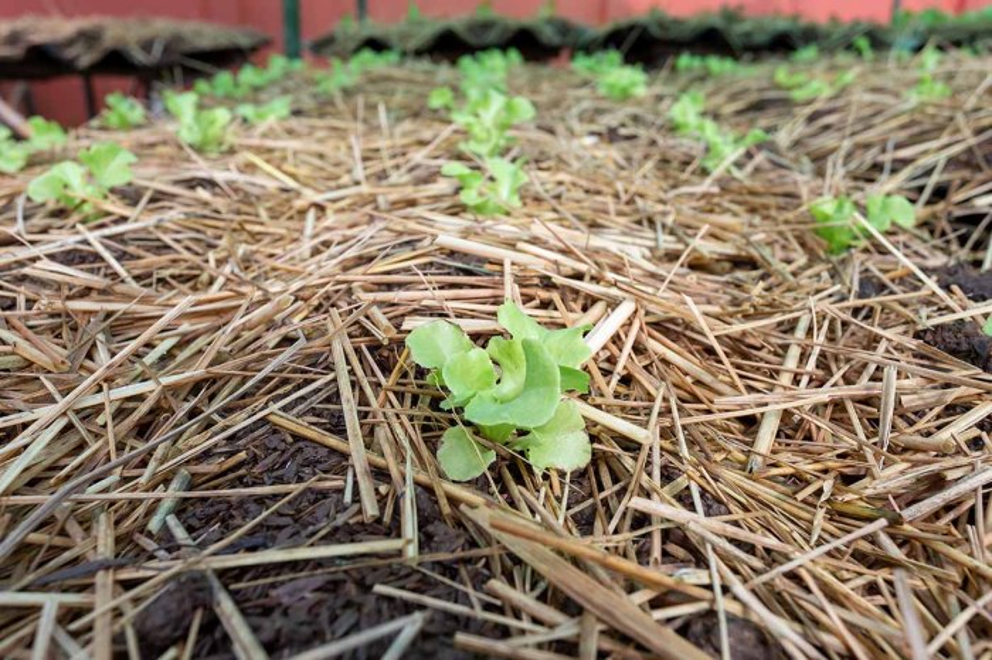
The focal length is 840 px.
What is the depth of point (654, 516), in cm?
40.1
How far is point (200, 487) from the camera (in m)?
0.411
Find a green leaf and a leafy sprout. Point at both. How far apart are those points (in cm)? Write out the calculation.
Green leaf: pixel (527, 398), depth: about 40.1 cm
Leafy sprout: pixel (508, 393), depth: about 40.9 cm
Offset across the image: about 1.0 cm
Depth offset = 40.9 - 40.1 = 0.8 cm
Total distance = sqrt(offset across the image^2 + depth offset^2) = sqrt(1.0^2 + 0.8^2) = 1.3 cm
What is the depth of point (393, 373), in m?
0.459
